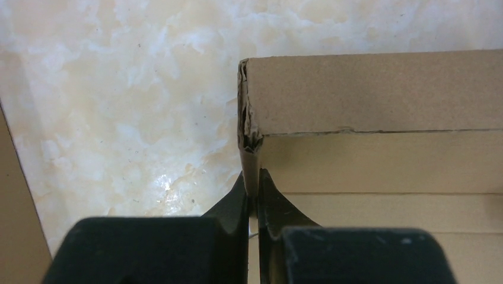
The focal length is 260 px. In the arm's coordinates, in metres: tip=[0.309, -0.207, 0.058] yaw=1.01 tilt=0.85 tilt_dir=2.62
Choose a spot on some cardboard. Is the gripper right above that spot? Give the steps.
Cardboard: at (26, 258)
Going straight down, the gripper lands at: (258, 166)
Error right in the image ≈ -0.167 m
Error up in the image ≈ -0.067 m
Image right, in the arm's axes = (cos(yaw), sin(yaw)) = (cos(1.01), sin(1.01)) = (0.532, 0.847)
Image up, in the arm's axes = (-sin(yaw), cos(yaw)) = (-0.847, 0.532)
Move = error right * image right + error up * image up = -0.167 * (0.532, 0.847) + (-0.067) * (-0.847, 0.532) = (-0.032, -0.177) m
Goal = tip + move = (0.309, -0.207) + (-0.032, -0.177) = (0.277, -0.384) m
Distance to move = sqrt((-0.032)^2 + (-0.177)^2) = 0.180 m
Lined up (within 0.02 m)? 0.180 >= 0.02, so no
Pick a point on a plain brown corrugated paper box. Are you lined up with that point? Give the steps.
Plain brown corrugated paper box: at (371, 128)
Going straight down, the gripper lands at: (258, 166)
Error right in the image ≈ 0.038 m
Error up in the image ≈ 0.025 m
Image right, in the arm's axes = (cos(yaw), sin(yaw)) = (cos(1.01), sin(1.01)) = (0.532, 0.847)
Image up, in the arm's axes = (-sin(yaw), cos(yaw)) = (-0.847, 0.532)
Move = error right * image right + error up * image up = 0.038 * (0.532, 0.847) + 0.025 * (-0.847, 0.532) = (-0.001, 0.045) m
Goal = tip + move = (0.309, -0.207) + (-0.001, 0.045) = (0.308, -0.162) m
Distance to move = sqrt((-0.001)^2 + 0.045^2) = 0.045 m
Lined up (within 0.02 m)? 0.045 >= 0.02, so no
